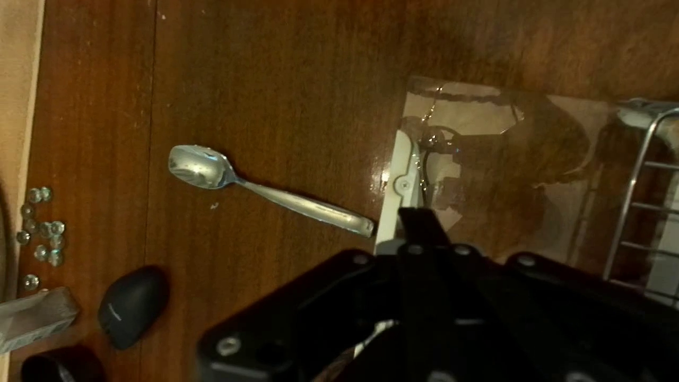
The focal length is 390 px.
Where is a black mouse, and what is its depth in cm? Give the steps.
Location: (133, 304)
Edges: (106, 332), (161, 270)
Span in pixels = sqrt((161 - 106)^2 + (332 - 270)^2) = 83 px
Actual span: about 8.9 cm
Distance from the camera = focal length * actual span / span in pixels = 390 * 8.9 / 83 = 41.8 cm
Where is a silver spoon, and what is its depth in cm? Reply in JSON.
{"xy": [199, 165], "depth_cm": 35.7}
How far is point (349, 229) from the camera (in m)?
0.326
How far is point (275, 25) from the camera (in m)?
0.343
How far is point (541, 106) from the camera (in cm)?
26.9
